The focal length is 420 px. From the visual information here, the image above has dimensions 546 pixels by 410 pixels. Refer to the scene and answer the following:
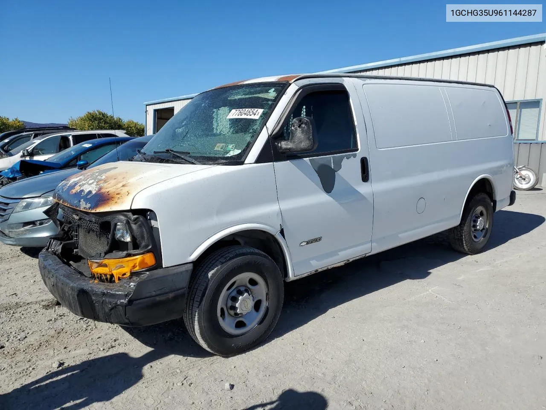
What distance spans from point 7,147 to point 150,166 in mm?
13903

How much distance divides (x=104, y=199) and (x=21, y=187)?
3.39 metres

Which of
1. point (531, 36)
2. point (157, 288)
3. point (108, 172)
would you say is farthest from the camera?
point (531, 36)

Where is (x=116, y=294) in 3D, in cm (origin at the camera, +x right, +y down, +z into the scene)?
(-103, 59, 280)

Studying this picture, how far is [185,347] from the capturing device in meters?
3.45

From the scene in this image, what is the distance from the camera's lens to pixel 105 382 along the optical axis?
117 inches

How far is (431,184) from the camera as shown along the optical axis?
4.64 metres

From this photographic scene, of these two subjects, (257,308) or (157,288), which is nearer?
(157,288)

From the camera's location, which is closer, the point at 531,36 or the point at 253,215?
the point at 253,215

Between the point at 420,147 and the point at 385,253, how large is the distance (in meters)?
1.87

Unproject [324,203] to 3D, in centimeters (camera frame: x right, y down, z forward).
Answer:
(45, -1, 368)

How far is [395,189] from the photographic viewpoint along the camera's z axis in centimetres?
425

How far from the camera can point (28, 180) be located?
18.9 feet

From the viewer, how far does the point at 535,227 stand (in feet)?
23.5

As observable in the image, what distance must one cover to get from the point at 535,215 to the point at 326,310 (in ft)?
20.1

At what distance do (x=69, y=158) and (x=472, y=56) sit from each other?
10.8 meters

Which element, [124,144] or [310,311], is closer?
[310,311]

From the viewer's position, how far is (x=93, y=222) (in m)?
3.10

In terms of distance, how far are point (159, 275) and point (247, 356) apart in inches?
39.6

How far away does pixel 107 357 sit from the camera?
3.31 meters

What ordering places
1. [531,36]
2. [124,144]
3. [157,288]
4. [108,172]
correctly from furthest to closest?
[531,36], [124,144], [108,172], [157,288]

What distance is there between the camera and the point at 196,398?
2.78 metres

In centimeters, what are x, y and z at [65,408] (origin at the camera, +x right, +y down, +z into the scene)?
(-132, 130, 270)
